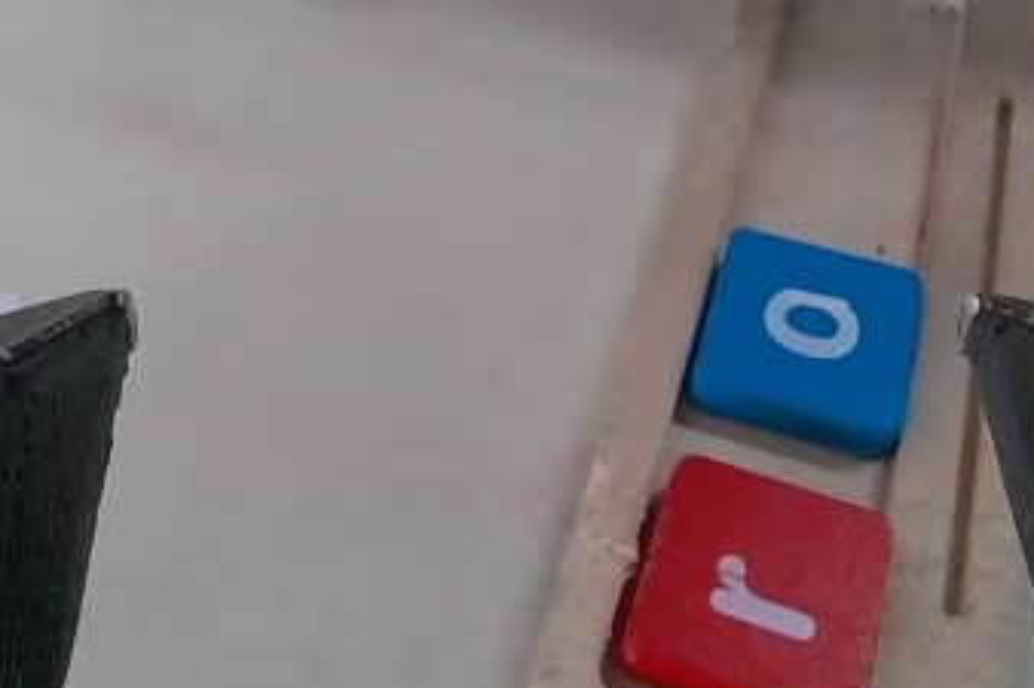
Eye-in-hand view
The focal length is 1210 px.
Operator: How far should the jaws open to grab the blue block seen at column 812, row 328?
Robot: 3.2 cm
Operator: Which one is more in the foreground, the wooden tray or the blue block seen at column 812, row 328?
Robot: The blue block
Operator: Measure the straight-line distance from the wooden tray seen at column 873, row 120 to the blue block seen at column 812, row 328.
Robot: 5.1 cm
